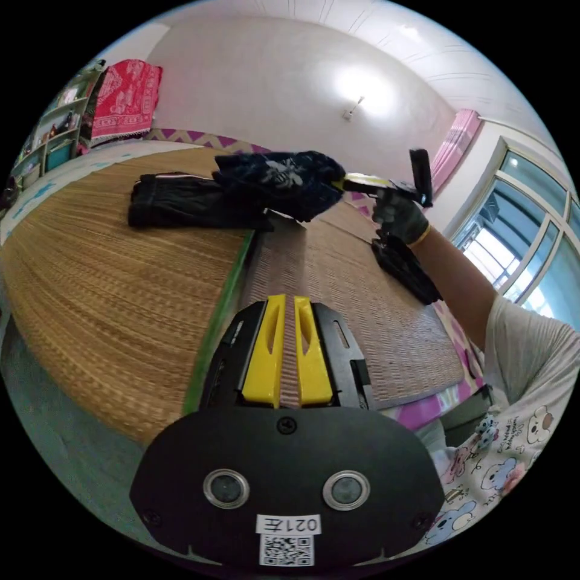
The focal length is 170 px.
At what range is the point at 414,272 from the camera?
2.624 feet

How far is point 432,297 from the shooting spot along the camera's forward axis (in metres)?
0.80

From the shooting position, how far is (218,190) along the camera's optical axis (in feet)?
1.73

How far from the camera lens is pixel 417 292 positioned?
827mm

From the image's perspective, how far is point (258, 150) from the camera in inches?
72.53

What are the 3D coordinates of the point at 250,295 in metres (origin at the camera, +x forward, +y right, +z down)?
(0.362, -0.091, 0.000)

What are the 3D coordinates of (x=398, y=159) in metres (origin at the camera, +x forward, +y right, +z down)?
(1.740, 1.577, -2.024)

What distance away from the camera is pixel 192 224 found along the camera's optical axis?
415 millimetres

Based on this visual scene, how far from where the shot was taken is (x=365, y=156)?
5.971ft

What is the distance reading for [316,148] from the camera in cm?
182.8

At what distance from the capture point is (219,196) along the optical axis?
50.5cm

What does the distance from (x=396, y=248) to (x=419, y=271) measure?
0.19 m

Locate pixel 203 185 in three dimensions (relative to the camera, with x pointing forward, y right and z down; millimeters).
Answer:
(496, -323, -399)
